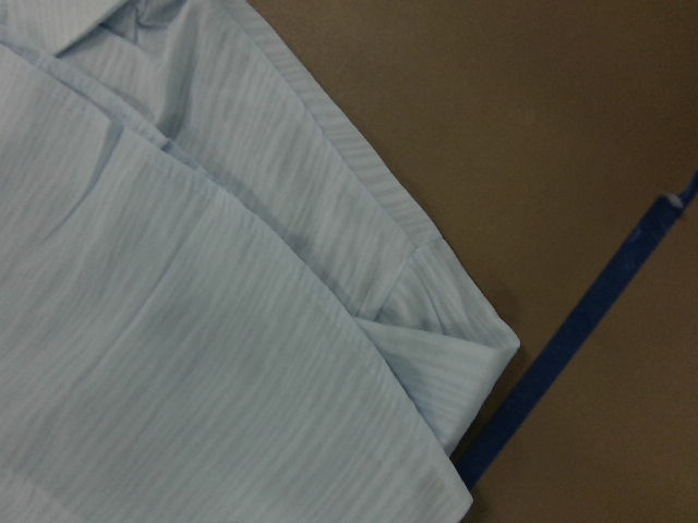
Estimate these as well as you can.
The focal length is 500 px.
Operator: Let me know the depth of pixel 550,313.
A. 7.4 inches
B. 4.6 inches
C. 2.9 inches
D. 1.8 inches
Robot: A
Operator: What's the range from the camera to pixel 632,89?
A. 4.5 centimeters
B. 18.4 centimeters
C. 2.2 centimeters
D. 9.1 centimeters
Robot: B
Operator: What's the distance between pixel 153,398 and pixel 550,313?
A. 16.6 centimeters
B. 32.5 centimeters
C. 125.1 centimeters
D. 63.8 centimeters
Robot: A
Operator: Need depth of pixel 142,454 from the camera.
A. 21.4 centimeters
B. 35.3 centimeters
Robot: A
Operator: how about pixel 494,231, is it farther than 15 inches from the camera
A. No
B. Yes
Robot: A
